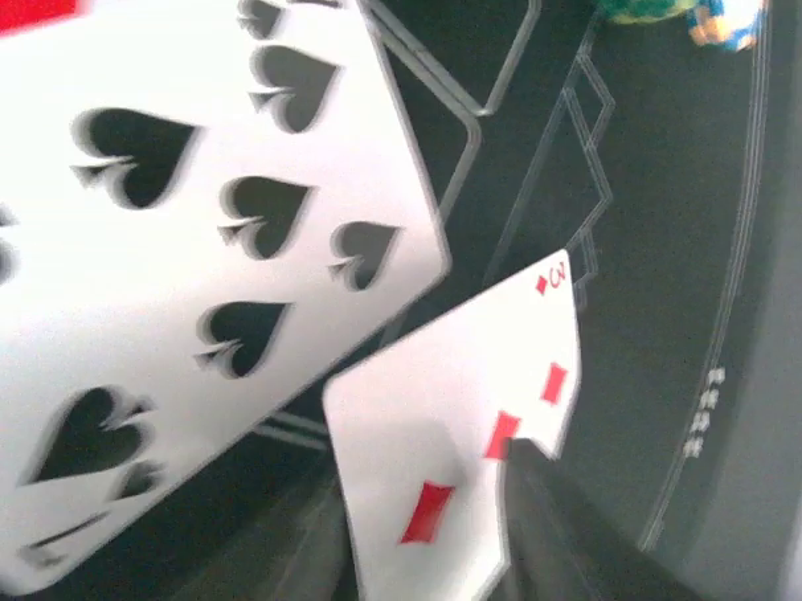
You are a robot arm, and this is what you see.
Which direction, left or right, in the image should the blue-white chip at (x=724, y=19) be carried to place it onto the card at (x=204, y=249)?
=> left
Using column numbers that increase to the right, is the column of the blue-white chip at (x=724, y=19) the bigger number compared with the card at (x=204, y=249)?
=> yes
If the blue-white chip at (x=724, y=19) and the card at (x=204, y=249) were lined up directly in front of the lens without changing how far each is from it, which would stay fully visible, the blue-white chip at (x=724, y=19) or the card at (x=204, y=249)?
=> the card
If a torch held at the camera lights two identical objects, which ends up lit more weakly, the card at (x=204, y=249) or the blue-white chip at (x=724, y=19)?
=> the blue-white chip
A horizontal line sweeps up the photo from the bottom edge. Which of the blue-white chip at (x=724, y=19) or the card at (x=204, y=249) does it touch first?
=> the card
